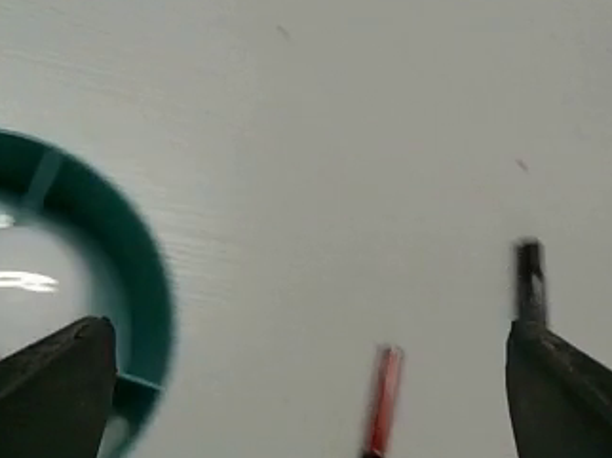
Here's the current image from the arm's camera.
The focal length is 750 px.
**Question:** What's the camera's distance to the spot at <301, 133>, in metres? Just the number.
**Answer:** 0.461

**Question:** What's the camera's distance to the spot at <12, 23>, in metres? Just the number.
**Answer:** 0.390

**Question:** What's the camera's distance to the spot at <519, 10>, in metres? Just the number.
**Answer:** 0.576

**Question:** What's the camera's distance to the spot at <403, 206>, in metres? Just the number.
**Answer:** 0.490

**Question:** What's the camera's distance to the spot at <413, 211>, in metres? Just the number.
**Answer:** 0.493

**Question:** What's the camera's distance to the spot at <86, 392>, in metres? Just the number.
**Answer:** 0.136

